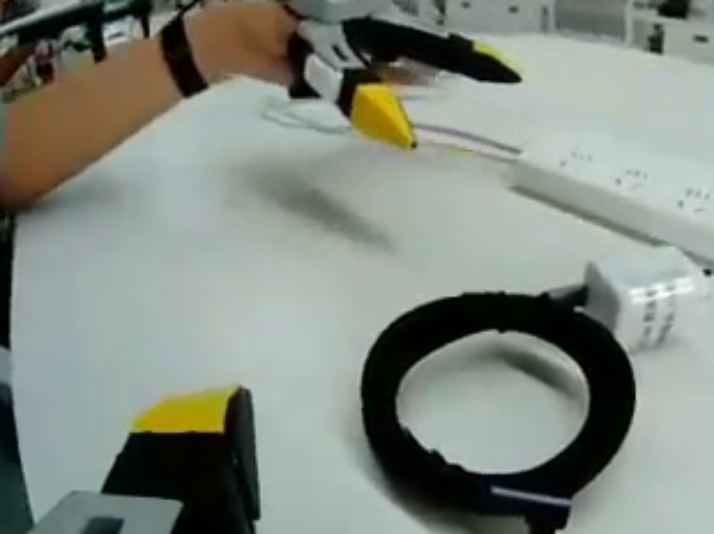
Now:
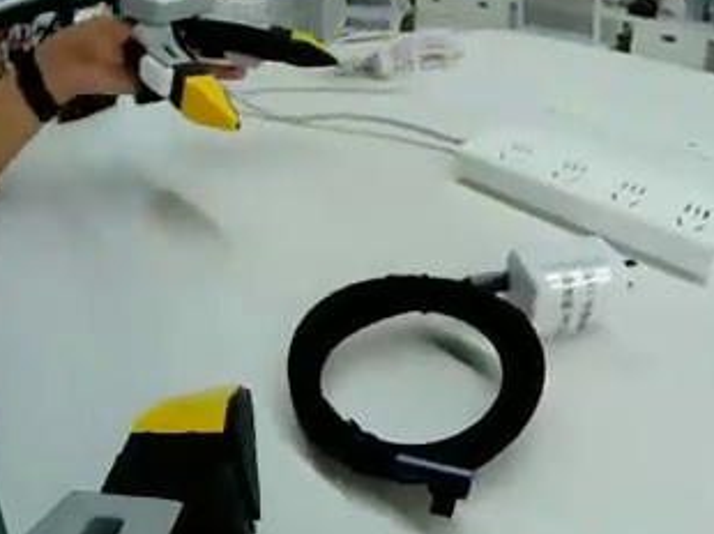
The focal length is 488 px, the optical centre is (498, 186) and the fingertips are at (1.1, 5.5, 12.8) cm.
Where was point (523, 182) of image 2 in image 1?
[586, 191]
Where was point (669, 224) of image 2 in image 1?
out of view
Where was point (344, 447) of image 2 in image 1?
[428, 480]
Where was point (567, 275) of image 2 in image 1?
[650, 287]
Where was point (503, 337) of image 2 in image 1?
[586, 354]
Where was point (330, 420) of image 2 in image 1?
[412, 450]
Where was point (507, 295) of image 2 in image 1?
[587, 309]
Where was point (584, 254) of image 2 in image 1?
[662, 265]
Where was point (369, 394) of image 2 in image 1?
[449, 420]
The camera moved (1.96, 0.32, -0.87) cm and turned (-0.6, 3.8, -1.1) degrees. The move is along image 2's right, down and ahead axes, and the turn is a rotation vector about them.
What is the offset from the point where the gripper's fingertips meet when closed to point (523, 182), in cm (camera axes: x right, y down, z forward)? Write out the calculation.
Same point in image 1: (586, 191)
Lens distortion: small
With the camera's turn undone = (586, 191) rotated by (0.6, -3.8, 1.1) degrees = (553, 187)
Disparity in x = 553 - 523 = 30 px
Pixels from centre = 553 - 498 = 55 px
Depth = (focal length × move right - pixels from centre × move ahead) / disparity = (488 × 1.96 - 55 × (-0.87)) / 30 = (956.48 - (-47.85)) / 30 = 1004.33 / 30 = 33.5 cm
Right of the camera = (x - centre x) × depth / focal length = (523 - 498) × 33.5 / 488 = 1.7 cm
Down from the camera = (y - centre y) × depth / focal length = (182 - 186) × 33.5 / 488 = -0.3 cm
From the fingertips = (right, down, depth) - fingertips = (1.7, -0.3, 33.5) - (1.1, 5.5, 12.8) = (0.6, -5.8, 20.7) cm
Would closing now pinch that exact spot? no
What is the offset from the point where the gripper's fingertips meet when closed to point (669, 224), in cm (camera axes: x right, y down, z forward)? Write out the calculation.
Same point in image 1: out of view, so can't triangulate
Depth ≈ 27.9 cm
Right of the camera ≈ 10.2 cm
Down from the camera ≈ 2.3 cm
From the fingertips = (right, down, depth) - fingertips = (10.2, 2.3, 27.9) - (1.1, 5.5, 12.8) = (9.1, -3.2, 15.1) cm
Would closing now pinch that exact spot? no
